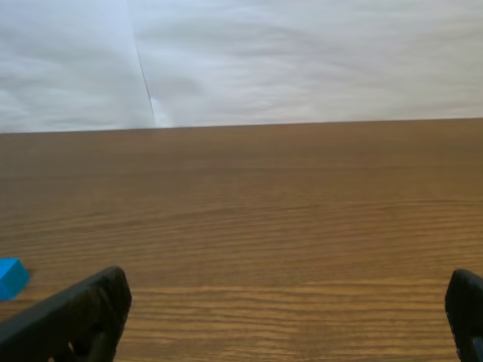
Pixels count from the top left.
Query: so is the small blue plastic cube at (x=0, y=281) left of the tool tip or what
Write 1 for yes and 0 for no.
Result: 1
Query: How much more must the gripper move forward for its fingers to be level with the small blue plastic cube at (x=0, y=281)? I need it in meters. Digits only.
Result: 0.142
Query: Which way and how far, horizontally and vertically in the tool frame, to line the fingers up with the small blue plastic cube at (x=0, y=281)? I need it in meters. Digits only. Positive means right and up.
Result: (-0.263, -0.145)
